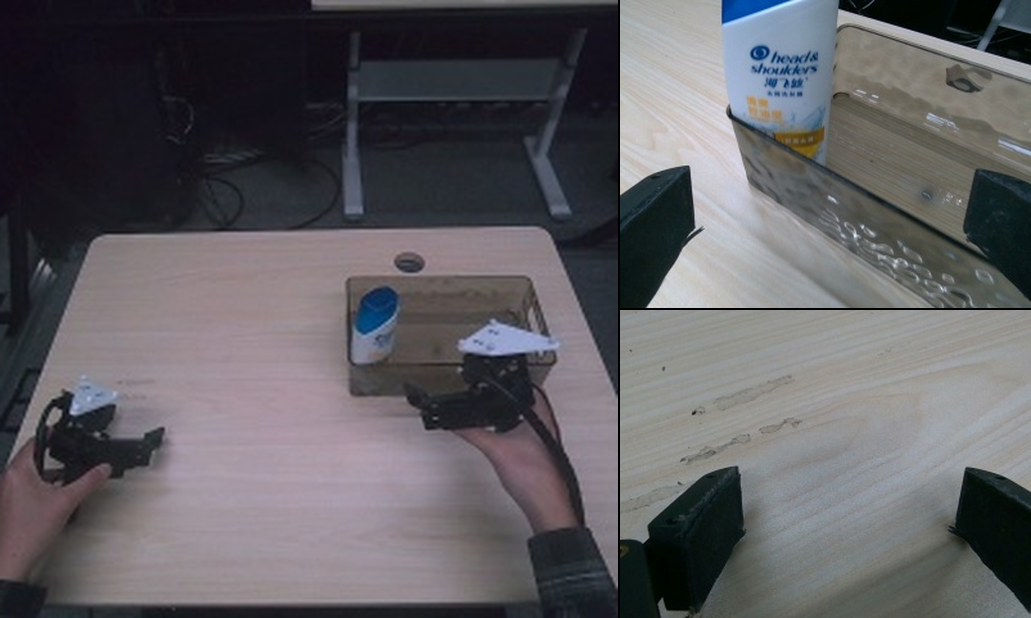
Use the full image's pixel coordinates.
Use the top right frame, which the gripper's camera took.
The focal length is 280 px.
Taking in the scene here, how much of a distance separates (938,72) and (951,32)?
6.270 feet

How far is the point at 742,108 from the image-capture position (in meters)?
0.16

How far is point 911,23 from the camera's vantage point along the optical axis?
148.5cm

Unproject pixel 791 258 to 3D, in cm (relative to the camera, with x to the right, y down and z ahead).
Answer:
(-2.4, 7.3, 19.2)

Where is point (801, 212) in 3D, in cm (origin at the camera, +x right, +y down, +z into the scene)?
(-1.8, 4.2, 20.1)

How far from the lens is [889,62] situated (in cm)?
25.9

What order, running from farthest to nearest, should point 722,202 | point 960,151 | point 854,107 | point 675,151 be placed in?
point 854,107
point 960,151
point 675,151
point 722,202

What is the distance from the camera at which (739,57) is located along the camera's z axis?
5.15 inches

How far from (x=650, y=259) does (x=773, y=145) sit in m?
0.10

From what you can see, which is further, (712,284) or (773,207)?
(773,207)

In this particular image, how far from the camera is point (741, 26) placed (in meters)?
0.12

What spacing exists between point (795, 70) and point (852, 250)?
0.419 ft

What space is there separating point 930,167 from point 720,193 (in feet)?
0.59

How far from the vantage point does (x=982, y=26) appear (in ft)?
6.06

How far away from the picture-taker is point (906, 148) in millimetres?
264

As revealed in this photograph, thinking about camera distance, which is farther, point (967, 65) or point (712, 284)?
point (967, 65)

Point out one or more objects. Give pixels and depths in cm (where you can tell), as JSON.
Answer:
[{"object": "transparent wall", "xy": [863, 212]}, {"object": "bottle", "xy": [778, 70], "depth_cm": 13.4}]

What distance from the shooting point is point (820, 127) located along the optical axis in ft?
0.56
